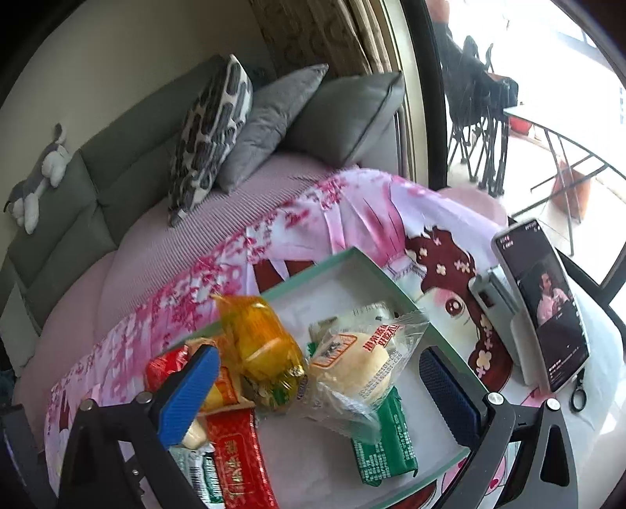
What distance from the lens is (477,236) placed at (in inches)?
10.24

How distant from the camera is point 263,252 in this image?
14.13 inches

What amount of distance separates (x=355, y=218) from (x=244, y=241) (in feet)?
0.607

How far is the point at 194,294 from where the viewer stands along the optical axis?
34.1cm

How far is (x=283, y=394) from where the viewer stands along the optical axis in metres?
0.186

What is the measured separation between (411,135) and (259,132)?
60.6 cm

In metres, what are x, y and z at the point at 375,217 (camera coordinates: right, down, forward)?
(0.083, -0.084, 0.333)

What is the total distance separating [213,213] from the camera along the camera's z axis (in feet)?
1.556

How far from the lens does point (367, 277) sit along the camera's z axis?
260mm

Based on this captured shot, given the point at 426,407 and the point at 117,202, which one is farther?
the point at 117,202

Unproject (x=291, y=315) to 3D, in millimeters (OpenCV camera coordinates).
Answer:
(-29, 44, 265)

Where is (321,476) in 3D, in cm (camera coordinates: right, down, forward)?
(0.3, 16.6, 14.8)

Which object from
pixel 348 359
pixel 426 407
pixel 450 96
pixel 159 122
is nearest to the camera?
pixel 348 359

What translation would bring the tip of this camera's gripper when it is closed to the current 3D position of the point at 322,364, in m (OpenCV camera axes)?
(0.002, 0.019, 0.015)

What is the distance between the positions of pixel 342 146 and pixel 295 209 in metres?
0.206

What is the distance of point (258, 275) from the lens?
0.327 meters

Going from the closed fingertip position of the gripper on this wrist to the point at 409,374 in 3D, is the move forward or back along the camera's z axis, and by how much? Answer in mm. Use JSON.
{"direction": "forward", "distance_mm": 57}

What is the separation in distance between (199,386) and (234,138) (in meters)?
0.548

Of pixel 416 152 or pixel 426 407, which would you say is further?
pixel 416 152

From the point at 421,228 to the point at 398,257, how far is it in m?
0.060

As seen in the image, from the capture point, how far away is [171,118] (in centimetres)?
66.1

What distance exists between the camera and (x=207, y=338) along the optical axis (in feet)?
0.786

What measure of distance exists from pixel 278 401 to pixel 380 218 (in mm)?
267

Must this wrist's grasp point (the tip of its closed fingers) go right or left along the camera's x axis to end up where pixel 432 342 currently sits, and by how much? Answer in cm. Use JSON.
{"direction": "right", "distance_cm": 10.0}

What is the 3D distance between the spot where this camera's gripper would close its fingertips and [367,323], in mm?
92

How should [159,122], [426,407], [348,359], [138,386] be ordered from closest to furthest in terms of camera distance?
[348,359]
[426,407]
[138,386]
[159,122]

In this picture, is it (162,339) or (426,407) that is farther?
(162,339)
